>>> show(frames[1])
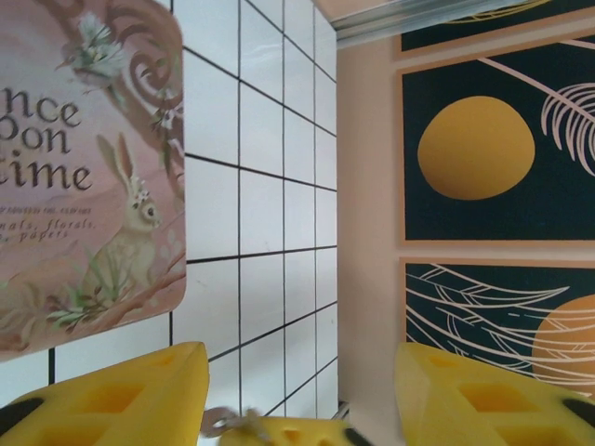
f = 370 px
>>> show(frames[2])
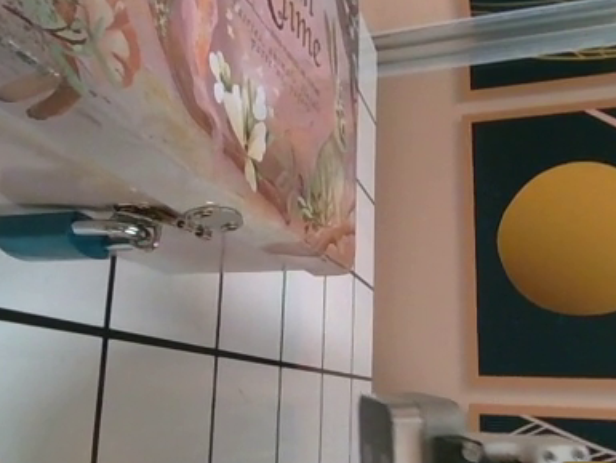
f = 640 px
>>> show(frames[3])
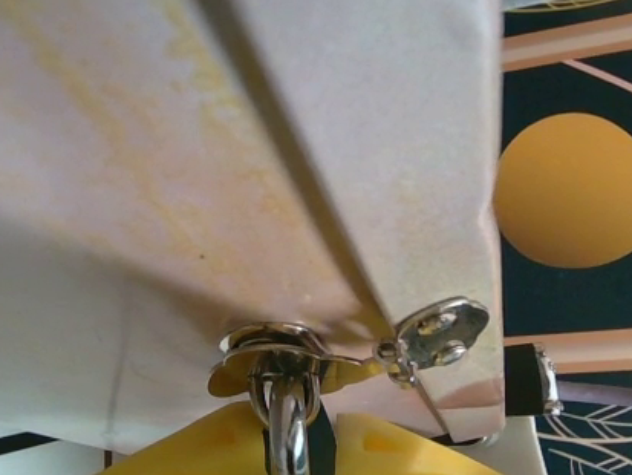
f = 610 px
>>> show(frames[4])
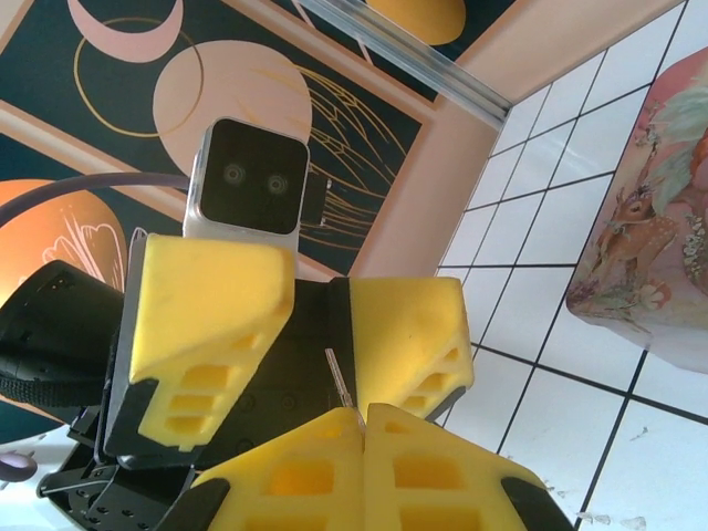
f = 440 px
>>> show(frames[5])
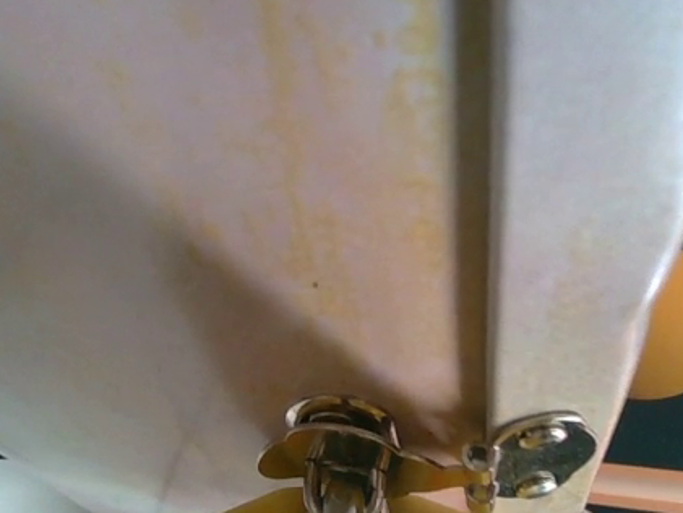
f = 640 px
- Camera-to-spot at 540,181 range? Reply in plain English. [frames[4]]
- About 53.3 cm.
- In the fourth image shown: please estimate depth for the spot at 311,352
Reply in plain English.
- Roughly 17.1 cm from the viewpoint.
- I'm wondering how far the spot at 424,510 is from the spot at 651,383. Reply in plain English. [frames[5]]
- Approximately 66.0 cm.
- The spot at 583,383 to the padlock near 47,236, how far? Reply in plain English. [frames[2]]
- 65.2 cm
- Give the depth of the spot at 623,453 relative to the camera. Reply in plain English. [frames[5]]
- Its depth is about 64.3 cm.
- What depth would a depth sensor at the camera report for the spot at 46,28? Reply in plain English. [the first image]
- Its depth is about 15.5 cm.
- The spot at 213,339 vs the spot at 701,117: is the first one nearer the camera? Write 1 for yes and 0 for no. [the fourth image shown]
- 1
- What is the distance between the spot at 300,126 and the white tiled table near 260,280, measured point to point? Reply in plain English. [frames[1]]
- roughly 24.0 cm
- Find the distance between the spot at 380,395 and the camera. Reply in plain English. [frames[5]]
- That's 7.4 cm.
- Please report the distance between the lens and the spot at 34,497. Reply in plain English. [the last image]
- Roughly 13.3 cm.
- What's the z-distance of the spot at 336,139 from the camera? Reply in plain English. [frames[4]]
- Maybe 74.5 cm.
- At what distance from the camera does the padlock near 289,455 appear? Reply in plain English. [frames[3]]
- It's roughly 7.2 cm from the lens.
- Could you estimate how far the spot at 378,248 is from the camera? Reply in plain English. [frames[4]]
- 75.8 cm.
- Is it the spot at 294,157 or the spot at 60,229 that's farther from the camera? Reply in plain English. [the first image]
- The spot at 294,157 is more distant.
